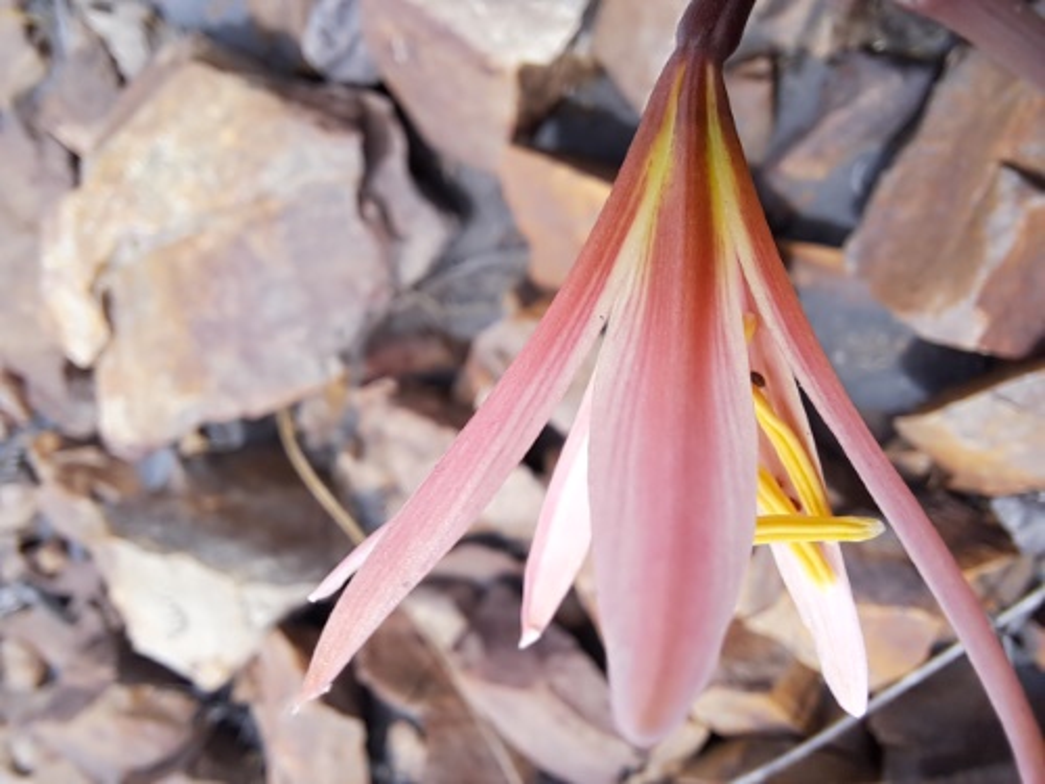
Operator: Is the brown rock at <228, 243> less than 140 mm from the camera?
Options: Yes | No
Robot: No
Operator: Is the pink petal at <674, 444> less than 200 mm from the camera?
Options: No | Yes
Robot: Yes
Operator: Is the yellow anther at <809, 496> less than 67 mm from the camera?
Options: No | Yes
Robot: No
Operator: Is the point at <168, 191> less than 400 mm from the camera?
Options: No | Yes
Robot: Yes
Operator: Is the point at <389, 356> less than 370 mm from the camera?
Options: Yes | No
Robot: Yes
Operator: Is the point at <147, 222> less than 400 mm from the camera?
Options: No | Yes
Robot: Yes
